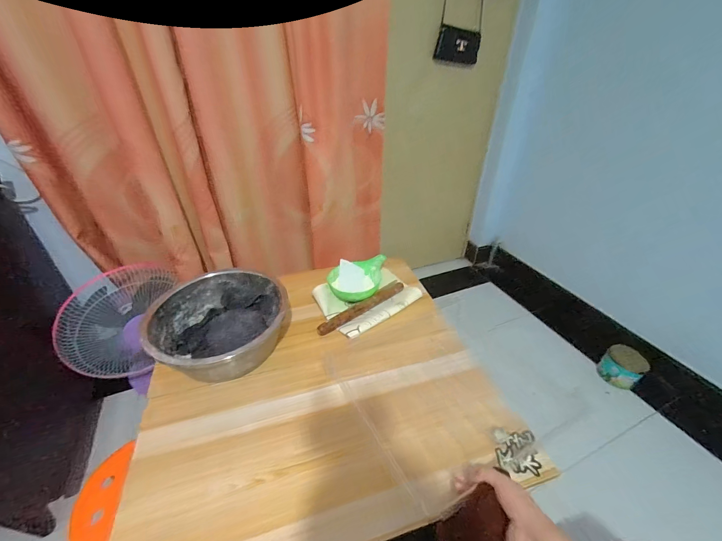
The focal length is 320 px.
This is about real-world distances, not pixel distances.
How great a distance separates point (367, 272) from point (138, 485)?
66.0 cm

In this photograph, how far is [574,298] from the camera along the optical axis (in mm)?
1617

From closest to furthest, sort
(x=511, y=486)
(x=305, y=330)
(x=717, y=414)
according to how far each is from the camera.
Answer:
(x=511, y=486) → (x=305, y=330) → (x=717, y=414)

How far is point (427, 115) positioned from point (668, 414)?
1604 millimetres

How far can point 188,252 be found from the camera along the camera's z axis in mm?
1049

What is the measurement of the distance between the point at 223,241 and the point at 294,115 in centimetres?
49.3

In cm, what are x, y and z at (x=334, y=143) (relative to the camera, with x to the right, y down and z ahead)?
(-8.9, -42.7, 106.5)

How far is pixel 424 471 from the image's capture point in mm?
535

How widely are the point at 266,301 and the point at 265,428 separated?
11.92 inches

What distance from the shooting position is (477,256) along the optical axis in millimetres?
2046

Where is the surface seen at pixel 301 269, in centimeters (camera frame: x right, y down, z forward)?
(-24.0, -0.5, 128.7)

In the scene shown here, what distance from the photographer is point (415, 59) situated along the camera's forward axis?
140.5 centimetres

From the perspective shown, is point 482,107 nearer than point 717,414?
No

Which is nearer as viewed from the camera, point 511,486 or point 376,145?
point 511,486

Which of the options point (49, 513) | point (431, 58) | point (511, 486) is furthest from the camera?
point (431, 58)

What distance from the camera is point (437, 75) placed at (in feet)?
4.671

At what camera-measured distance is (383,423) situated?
1.898 feet

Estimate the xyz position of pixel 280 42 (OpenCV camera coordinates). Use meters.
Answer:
(-0.236, -0.664, 0.925)

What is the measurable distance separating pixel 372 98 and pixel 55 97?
0.870 meters

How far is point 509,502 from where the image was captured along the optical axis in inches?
16.51

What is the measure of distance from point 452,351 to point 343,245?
69.4 cm

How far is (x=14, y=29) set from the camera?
665 millimetres
